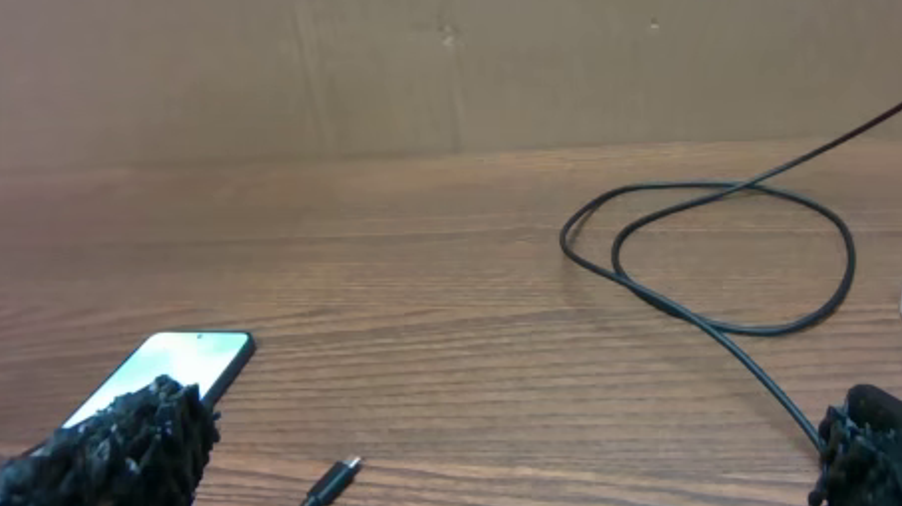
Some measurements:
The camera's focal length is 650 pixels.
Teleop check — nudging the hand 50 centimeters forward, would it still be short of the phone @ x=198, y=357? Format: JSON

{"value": false}

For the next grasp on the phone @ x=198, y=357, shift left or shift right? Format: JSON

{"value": "left"}

